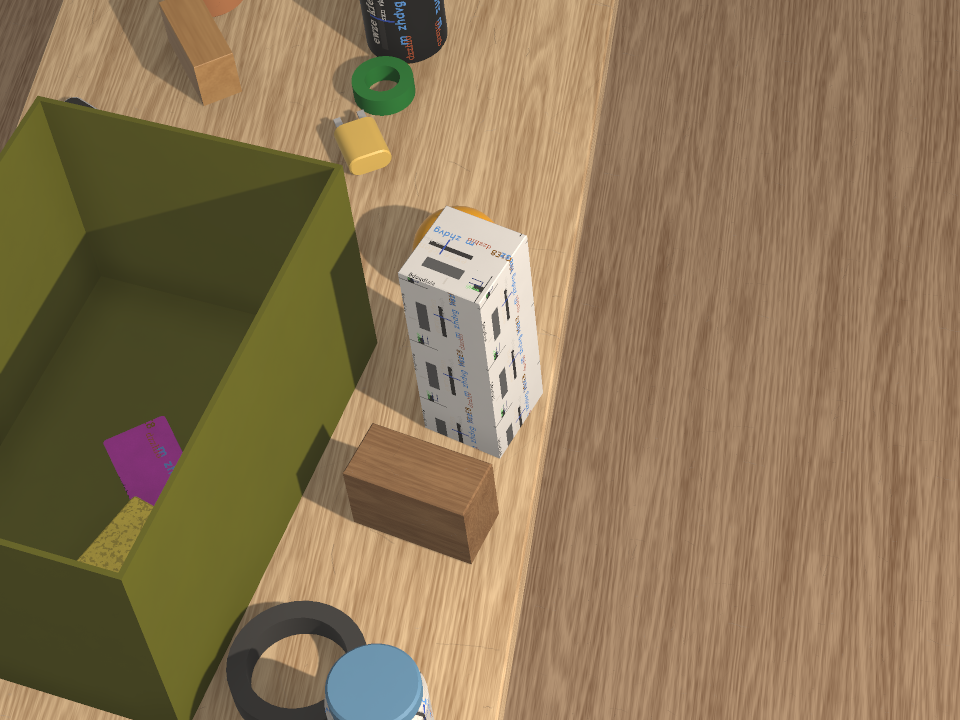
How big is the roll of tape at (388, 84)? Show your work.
True size: about 5.5 cm
Edges: (353, 92), (413, 80)
Size in pixels = sqrt((413 - 353)^2 + (92 - 80)^2) = 61 px
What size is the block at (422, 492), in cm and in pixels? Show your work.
True size: about 12.3 cm
Edges: (347, 465), (495, 519)
Size in pixels = sqrt((495 - 347)^2 + (519 - 465)^2) = 158 px
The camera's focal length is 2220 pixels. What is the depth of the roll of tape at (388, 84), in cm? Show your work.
Distance = focal length * true size / size in pixels = 2220 * 5.5 / 61 = 200.2 cm
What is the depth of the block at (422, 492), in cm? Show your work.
Distance = focal length * true size / size in pixels = 2220 * 12.3 / 158 = 172.8 cm
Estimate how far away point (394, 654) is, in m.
1.528
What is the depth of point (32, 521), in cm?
175.4
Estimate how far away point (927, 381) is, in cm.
262.9
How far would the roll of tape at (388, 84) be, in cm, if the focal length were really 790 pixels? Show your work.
Distance = focal length * true size / size in pixels = 790 * 5.5 / 61 = 71.2 cm
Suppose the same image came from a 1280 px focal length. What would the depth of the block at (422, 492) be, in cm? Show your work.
Distance = focal length * true size / size in pixels = 1280 * 12.3 / 158 = 99.6 cm
